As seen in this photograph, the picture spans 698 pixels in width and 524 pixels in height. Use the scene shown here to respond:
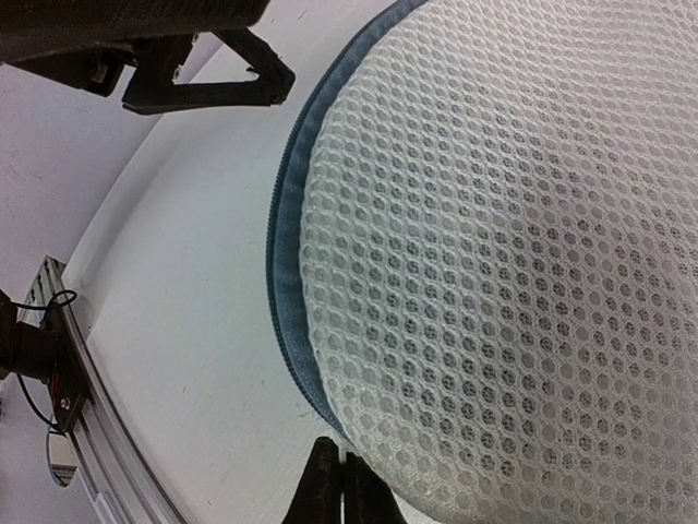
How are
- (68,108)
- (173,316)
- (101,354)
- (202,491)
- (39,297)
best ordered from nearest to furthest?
(202,491) → (173,316) → (101,354) → (68,108) → (39,297)

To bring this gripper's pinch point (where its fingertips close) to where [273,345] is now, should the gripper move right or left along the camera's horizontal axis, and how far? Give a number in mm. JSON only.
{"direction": "left", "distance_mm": 48}

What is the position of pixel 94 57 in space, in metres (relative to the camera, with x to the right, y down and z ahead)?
(-0.106, -0.088, 0.120)

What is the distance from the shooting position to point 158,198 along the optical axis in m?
0.409

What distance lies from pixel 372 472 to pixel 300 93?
365mm

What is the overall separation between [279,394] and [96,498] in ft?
0.784

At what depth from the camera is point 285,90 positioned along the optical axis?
148 mm

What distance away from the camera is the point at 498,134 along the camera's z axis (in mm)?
97

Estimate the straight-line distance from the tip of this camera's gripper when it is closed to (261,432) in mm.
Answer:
158

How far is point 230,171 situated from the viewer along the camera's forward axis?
35.6cm

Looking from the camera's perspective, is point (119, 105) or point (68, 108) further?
point (119, 105)

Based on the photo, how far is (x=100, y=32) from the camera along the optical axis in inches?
2.59

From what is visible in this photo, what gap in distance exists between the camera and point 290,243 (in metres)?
0.088

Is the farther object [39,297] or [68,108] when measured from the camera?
[39,297]

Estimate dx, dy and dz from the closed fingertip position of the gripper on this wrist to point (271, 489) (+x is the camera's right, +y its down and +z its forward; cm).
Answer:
(-4.6, 9.5, 11.6)

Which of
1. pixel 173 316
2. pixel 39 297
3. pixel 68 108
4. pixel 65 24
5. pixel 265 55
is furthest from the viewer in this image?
pixel 39 297

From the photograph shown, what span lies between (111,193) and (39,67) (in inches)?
18.52

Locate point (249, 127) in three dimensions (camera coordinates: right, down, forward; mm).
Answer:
(-99, -145, 376)

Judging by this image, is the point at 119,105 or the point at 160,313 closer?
the point at 160,313

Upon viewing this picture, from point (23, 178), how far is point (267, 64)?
0.496m

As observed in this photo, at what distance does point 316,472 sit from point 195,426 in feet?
0.736

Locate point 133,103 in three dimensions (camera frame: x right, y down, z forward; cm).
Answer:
(-9.6, -7.4, 14.5)

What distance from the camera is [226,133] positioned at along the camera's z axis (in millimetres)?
393

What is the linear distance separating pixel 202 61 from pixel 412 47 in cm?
55.9

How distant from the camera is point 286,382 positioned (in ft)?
0.777

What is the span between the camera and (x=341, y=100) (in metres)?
0.097

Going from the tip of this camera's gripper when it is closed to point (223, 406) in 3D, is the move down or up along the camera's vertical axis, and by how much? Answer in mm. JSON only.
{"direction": "down", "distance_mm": 53}
